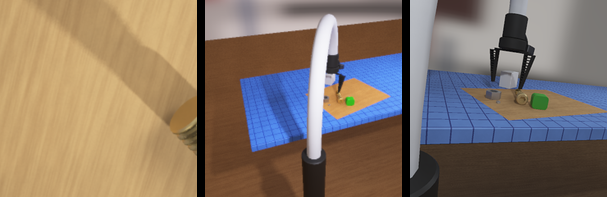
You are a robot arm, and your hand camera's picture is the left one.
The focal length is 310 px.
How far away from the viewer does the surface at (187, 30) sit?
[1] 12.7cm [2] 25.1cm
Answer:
1
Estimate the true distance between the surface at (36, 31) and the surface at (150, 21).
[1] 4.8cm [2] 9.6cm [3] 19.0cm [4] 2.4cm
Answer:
1
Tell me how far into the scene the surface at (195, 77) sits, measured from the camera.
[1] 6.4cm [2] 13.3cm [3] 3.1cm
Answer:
2
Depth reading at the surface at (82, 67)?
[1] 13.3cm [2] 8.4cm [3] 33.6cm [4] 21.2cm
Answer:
1
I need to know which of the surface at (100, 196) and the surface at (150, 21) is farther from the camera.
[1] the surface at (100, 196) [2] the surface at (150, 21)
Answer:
1
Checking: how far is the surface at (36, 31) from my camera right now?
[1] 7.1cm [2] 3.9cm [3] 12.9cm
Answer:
3
